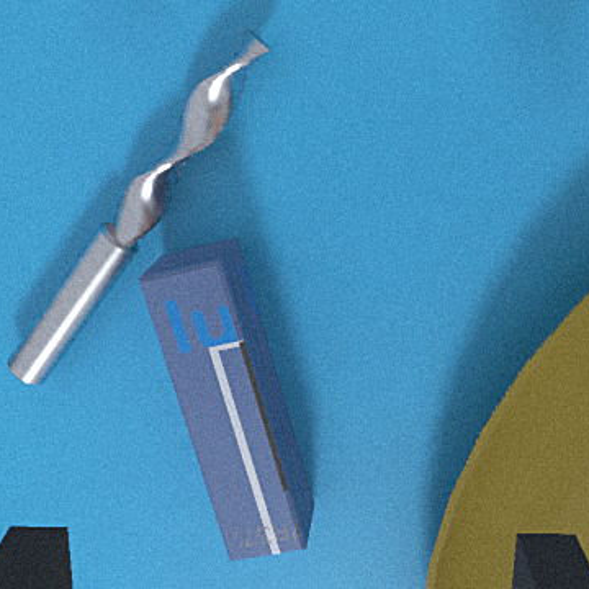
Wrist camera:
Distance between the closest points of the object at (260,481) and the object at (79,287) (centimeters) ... 0.4
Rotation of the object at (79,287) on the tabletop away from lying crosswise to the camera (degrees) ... 53
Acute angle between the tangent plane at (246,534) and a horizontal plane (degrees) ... 0
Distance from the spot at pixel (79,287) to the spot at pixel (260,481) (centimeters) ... 5.6
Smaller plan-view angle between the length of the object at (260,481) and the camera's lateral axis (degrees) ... 75
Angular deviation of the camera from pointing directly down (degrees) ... 19
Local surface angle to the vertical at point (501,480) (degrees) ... 65
